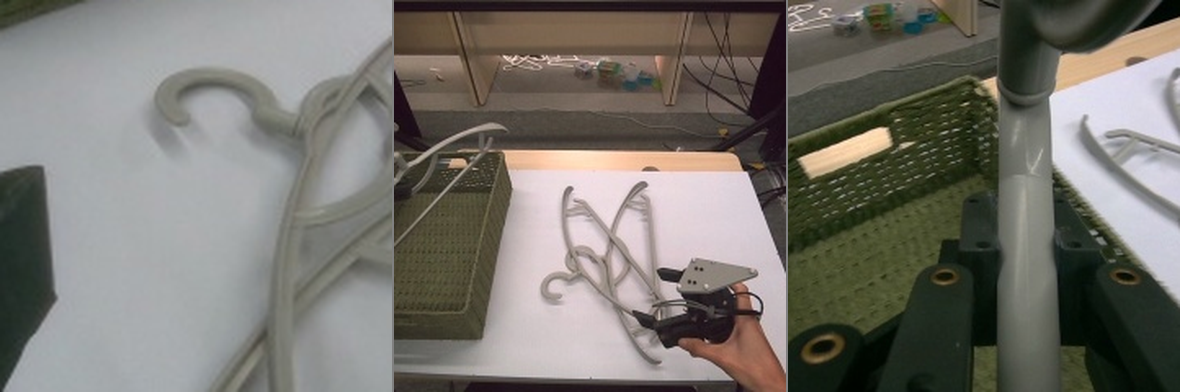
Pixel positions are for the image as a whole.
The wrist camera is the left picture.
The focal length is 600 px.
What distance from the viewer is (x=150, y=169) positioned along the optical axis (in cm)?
30.5

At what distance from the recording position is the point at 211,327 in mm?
255

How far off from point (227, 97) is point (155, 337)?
14.4cm

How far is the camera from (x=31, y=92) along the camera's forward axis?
1.107ft

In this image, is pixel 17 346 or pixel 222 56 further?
pixel 222 56

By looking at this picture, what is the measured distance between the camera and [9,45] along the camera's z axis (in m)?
0.362

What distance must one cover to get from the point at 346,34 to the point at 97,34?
154 mm

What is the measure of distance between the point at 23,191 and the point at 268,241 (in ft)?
0.650

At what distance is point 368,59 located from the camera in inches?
13.30

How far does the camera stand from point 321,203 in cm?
29.1

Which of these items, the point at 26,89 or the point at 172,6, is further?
the point at 172,6

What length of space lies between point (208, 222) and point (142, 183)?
0.040 m

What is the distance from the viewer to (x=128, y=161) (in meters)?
0.307

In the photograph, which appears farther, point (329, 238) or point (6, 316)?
point (329, 238)

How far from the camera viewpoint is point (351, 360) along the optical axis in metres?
0.245

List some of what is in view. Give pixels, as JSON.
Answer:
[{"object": "hangers", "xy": [283, 310]}]

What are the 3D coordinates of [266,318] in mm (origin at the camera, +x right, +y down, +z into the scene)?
(29, 50, 247)

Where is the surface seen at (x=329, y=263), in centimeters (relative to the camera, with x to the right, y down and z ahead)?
(5.9, 2.9, 26.2)
